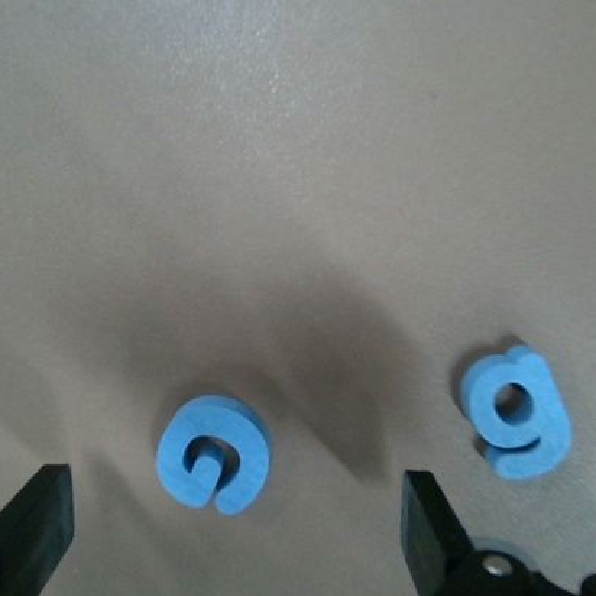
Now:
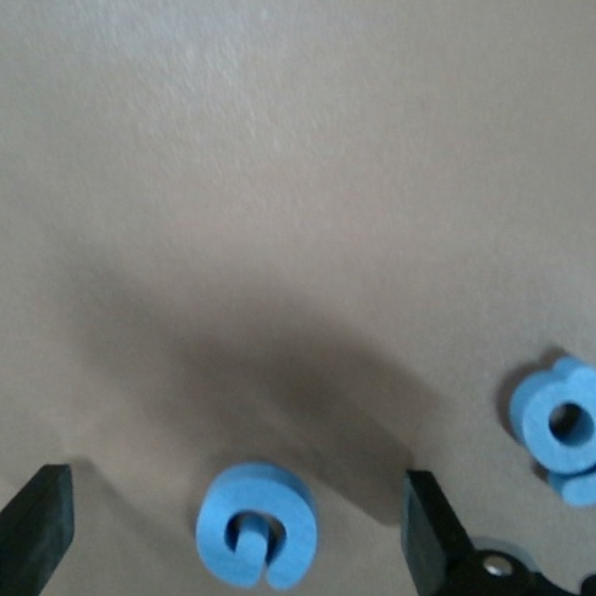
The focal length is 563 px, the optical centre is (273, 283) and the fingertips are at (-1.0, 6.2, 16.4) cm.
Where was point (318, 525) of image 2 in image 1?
[271, 460]
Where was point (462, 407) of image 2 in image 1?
[419, 376]
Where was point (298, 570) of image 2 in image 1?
[245, 498]
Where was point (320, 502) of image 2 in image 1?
[276, 440]
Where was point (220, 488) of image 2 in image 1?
[185, 413]
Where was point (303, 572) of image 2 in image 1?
[249, 500]
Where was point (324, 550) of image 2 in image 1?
[273, 484]
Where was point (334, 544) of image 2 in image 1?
[283, 481]
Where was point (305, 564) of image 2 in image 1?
[253, 494]
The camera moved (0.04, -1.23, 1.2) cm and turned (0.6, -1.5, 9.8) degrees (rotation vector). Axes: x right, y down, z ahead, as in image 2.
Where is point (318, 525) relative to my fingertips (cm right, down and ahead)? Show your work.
Same point in image 1: (271, 460)
Lens distortion: small
Corrected for the turn = (271, 460) rotated by (-0.6, 1.5, -9.8) degrees = (316, 463)
Shift in y = 463 − 525 = -62 px
Pixels from centre = 463 − 283 = 180 px
Depth = (focal length × move down − pixels from centre × move ahead) ÷ shift = (563 × (-1.23) − 180 × 1.2) ÷ (-62) = (-692.49 − 216) ÷ (-62) = -908.49 ÷ (-62) = 14.7 cm
Right of the camera = (x − centre x) × depth ÷ focal length = (318 − 273) × 14.7 ÷ 563 = 1.2 cm
Down from the camera = (y − centre y) × depth ÷ focal length = (525 − 283) × 14.7 ÷ 563 = 6.3 cm
Offset = (right, down, depth) − fingertips = (1.2, 6.3, 14.7) − (-1.0, 6.2, 16.4) = (2.2, 0.1, -1.7) cm
Is that point where the fingertips would close? maybe
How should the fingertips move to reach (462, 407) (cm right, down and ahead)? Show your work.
Same point in image 1: (419, 376)
Lens distortion: small
Corrected for the turn = (419, 376) rotated by (-0.6, 1.5, -9.8) degrees = (449, 355)
Shift in y = 355 − 407 = -52 px
Pixels from centre = 355 − 283 = 72 px
Depth = (focal length × move down − pixels from centre × move ahead) ÷ shift = (563 × (-1.23) − 72 × 1.2) ÷ (-52) = (-692.49 − 86.4) ÷ (-52) = -778.89 ÷ (-52) = 15.0 cm
Right of the camera = (x − centre x) × depth ÷ focal length = (462 − 273) × 15.0 ÷ 563 = 5.0 cm
Down from the camera = (y − centre y) × depth ÷ focal length = (407 − 283) × 15.0 ÷ 563 = 3.3 cm
Offset = (right, down, depth) − fingertips = (5.0, 3.3, 15.0) − (-1.0, 6.2, 16.4) = (6.0, -2.9, -1.4) cm
Is that point where the fingertips would close? no
